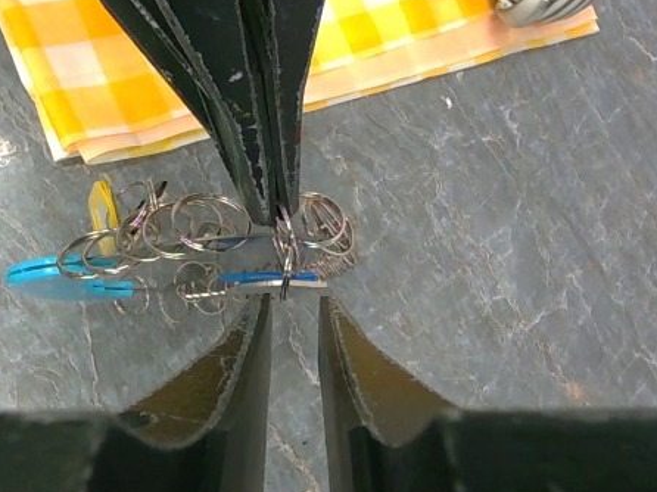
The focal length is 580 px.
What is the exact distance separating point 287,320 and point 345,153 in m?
0.114

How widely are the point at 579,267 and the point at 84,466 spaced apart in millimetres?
464

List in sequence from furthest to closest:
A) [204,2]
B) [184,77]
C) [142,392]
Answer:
1. [142,392]
2. [184,77]
3. [204,2]

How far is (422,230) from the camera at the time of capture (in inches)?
15.37

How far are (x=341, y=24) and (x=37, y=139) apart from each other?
203 millimetres

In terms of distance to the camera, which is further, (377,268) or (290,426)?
(377,268)

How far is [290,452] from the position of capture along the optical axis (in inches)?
13.12

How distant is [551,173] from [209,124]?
360 mm

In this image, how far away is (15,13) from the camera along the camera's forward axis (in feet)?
0.947

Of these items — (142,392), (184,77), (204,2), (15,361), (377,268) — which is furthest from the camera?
(377,268)

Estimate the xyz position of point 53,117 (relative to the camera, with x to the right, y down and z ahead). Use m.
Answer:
(-0.140, -0.066, 0.285)

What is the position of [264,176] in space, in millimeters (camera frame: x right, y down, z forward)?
(-16, -17, 143)

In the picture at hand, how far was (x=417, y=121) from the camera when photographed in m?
0.401

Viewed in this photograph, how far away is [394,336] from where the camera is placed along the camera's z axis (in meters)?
0.371

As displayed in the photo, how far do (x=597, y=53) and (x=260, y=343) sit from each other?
48.1 cm

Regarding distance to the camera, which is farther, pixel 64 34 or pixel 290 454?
pixel 290 454

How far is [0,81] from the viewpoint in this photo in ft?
0.949

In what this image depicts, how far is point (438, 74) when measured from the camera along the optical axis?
0.412m

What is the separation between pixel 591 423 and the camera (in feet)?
0.115

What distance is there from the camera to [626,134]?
492 millimetres

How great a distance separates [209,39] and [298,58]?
21 millimetres

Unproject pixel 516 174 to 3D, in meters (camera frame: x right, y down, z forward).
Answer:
(0.139, -0.053, 0.433)

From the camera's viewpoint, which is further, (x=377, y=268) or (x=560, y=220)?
(x=560, y=220)
